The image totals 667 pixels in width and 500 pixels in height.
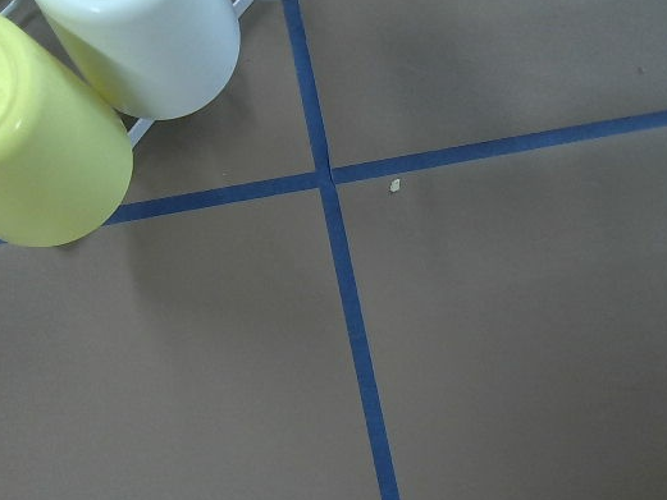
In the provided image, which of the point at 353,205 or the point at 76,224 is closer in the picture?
the point at 76,224

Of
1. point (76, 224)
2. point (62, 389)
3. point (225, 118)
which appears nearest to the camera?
point (76, 224)

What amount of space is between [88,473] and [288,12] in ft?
0.938

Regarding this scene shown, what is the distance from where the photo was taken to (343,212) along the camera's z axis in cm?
34.5

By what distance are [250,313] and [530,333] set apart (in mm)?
160

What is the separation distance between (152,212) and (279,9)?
14.4 cm

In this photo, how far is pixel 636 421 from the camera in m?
0.336

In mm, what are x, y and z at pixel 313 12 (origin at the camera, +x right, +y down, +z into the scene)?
(-12, -144, 362)

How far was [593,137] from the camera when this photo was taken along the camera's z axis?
1.182 feet

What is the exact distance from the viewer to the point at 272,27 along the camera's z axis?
1.179ft

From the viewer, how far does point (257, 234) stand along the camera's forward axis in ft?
1.116

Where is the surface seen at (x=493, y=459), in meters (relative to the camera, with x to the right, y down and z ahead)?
(0.089, 0.117, 0.328)

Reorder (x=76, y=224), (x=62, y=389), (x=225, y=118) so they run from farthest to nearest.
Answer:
(x=225, y=118), (x=62, y=389), (x=76, y=224)

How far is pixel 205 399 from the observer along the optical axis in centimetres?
32.4

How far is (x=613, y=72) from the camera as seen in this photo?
1.206ft

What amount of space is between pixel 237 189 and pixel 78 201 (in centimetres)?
12.1

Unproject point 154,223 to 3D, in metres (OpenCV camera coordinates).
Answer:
(-0.101, -0.015, 0.338)

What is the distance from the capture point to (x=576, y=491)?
0.328m

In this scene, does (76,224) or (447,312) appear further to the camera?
(447,312)

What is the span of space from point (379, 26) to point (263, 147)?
0.104m

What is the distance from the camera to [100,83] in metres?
0.241

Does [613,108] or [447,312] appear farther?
[613,108]

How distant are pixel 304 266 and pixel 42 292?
0.474ft
